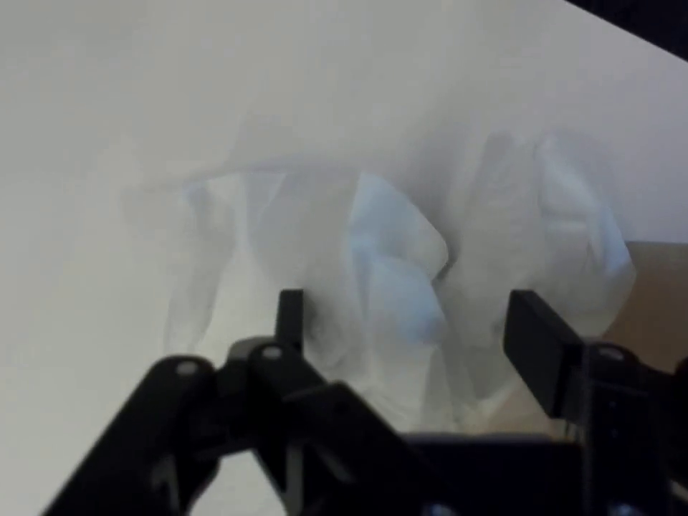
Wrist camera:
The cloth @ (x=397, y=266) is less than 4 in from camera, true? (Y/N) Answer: N
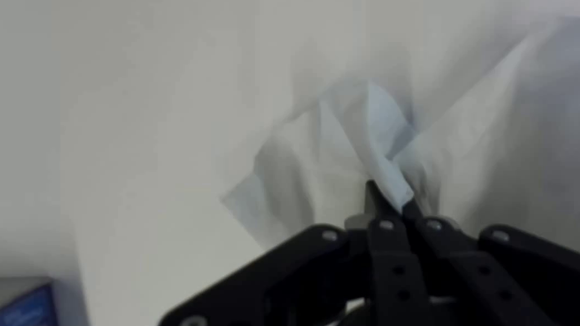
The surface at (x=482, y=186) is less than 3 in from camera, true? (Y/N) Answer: N
